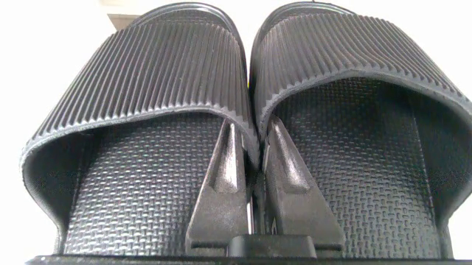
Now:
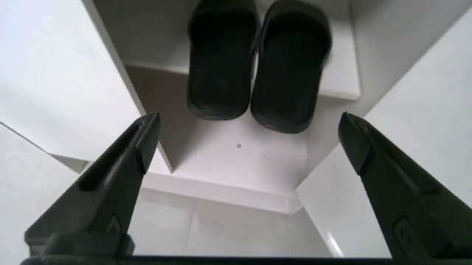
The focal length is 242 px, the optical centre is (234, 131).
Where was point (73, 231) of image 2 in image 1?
on the gripper
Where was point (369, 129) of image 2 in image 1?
on the gripper
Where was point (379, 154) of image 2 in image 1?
on the gripper
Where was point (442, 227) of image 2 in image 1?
on the gripper
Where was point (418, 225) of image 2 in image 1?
on the gripper
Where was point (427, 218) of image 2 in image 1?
on the gripper
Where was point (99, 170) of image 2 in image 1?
on the gripper
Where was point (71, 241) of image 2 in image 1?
on the gripper
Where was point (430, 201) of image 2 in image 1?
on the gripper
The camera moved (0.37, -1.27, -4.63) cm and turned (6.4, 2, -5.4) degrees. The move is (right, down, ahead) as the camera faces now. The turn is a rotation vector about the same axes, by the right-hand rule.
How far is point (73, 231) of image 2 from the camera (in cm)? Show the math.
In image 1: it moves with the camera, so can't triangulate
Depth by eye ≈ 6.1 cm
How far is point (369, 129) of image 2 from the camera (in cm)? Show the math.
In image 1: it moves with the camera, so can't triangulate
Depth by eye ≈ 10.4 cm
